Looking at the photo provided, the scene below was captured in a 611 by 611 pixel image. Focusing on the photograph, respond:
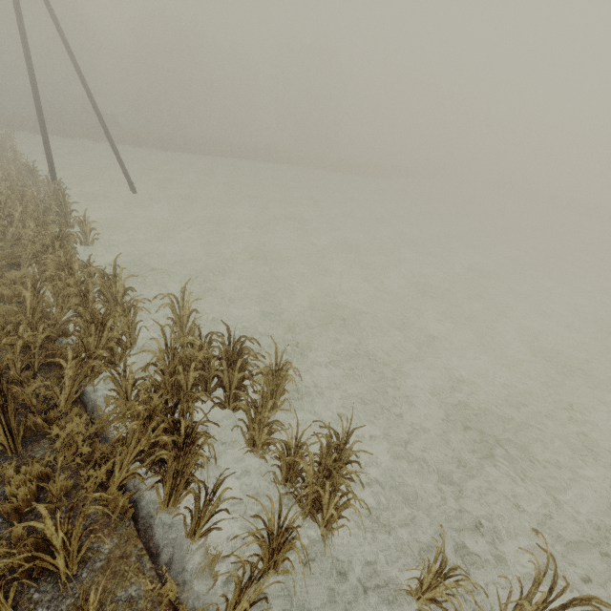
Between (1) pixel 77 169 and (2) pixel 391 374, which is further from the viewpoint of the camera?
(1) pixel 77 169

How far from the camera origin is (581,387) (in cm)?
921

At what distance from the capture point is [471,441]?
672 cm

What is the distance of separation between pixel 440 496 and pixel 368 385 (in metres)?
2.80

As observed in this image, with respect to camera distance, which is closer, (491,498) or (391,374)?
(491,498)

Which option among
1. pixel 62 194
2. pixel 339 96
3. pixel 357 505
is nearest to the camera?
pixel 357 505

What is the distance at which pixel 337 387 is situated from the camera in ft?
24.7

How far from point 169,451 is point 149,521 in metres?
1.03

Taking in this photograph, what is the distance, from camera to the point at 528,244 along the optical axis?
24.8 m

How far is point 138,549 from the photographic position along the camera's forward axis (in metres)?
3.91

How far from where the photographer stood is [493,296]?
1454 centimetres

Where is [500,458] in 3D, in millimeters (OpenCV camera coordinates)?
(4121, 3235, 6449)

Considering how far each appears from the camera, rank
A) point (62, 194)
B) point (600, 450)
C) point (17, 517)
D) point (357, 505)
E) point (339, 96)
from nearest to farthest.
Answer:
point (17, 517) < point (357, 505) < point (600, 450) < point (62, 194) < point (339, 96)

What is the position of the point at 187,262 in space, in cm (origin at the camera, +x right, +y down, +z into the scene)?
(-479, -177, 1241)

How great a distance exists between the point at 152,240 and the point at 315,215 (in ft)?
40.5

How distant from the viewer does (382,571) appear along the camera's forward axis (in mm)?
4391

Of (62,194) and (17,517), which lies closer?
(17,517)

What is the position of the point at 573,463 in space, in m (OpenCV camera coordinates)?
(5.83, 3.44, 6.65)

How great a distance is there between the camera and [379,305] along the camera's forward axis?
38.7 feet
